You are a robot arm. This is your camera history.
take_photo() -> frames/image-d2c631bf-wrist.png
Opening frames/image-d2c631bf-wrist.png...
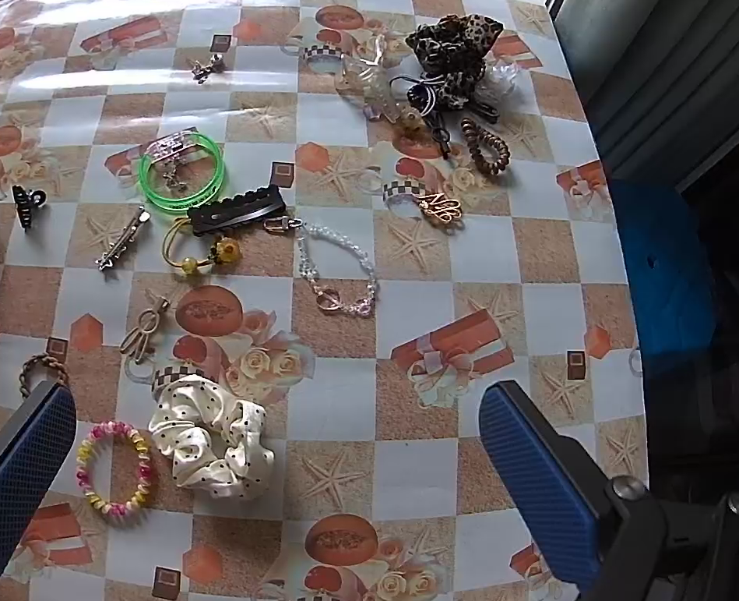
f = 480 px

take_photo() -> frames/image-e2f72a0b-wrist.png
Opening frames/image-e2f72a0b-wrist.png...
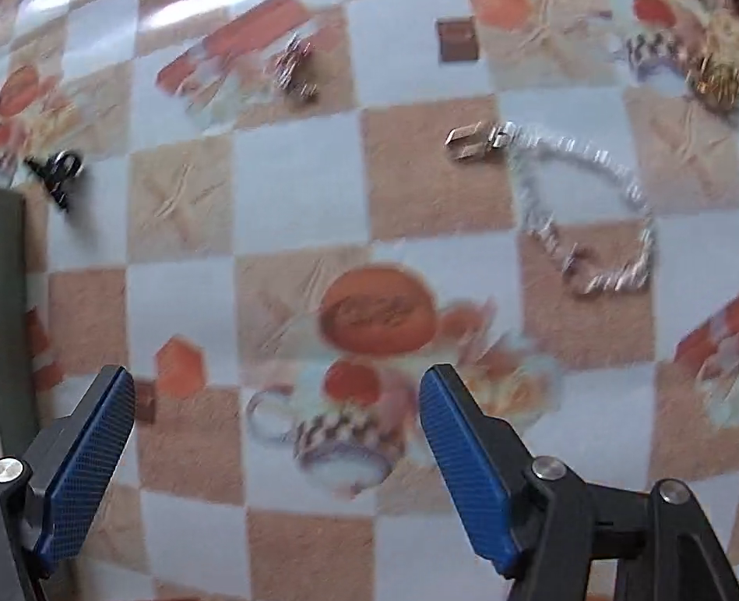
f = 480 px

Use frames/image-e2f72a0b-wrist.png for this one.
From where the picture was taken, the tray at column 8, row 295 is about 23.3 cm away.
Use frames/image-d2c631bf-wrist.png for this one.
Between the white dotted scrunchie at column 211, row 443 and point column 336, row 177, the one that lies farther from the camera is point column 336, row 177.
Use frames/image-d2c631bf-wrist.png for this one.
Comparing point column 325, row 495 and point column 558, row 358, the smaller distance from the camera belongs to point column 325, row 495.
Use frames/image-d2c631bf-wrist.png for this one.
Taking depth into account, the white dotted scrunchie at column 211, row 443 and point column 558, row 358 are 29.2 cm apart.
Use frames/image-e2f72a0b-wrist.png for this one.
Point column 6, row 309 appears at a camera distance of 23.0 cm.
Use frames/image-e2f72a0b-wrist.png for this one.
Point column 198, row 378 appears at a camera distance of 22.8 cm.
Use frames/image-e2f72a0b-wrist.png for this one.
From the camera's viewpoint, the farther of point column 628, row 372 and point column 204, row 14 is point column 204, row 14.
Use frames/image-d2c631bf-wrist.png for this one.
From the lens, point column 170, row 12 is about 43.4 cm away.
